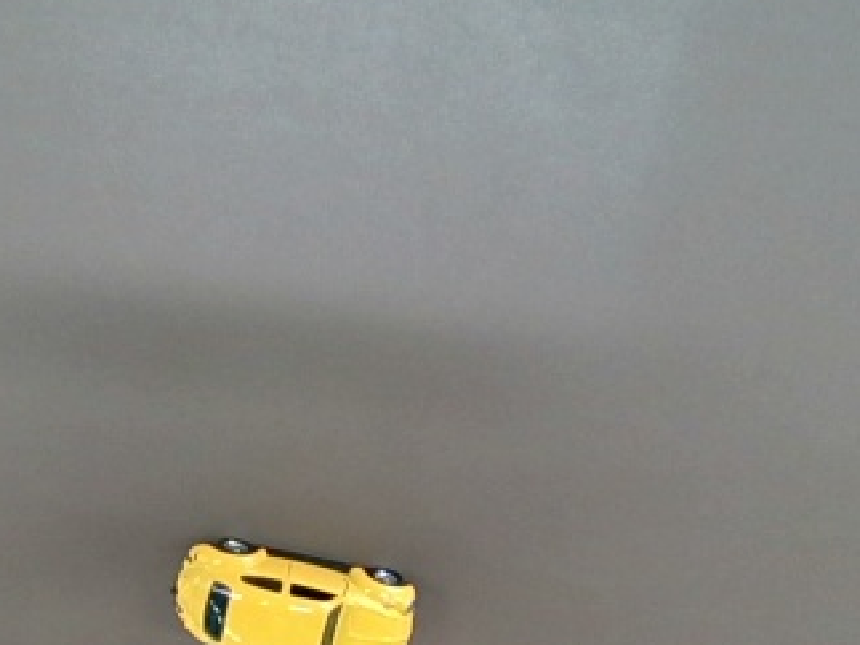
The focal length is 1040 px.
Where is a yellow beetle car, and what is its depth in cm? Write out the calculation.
Position in the image: (278, 609)
Edges: (173, 587), (411, 633)
Size in pixels = sqrt((411 - 173)^2 + (633 - 587)^2) = 242 px
Real size: about 10.6 cm
Distance = focal length * real size / size in pixels = 1040 * 10.6 / 242 = 45.6 cm
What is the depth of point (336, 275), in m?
0.431
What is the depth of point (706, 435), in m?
0.442
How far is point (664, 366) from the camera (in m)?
0.435
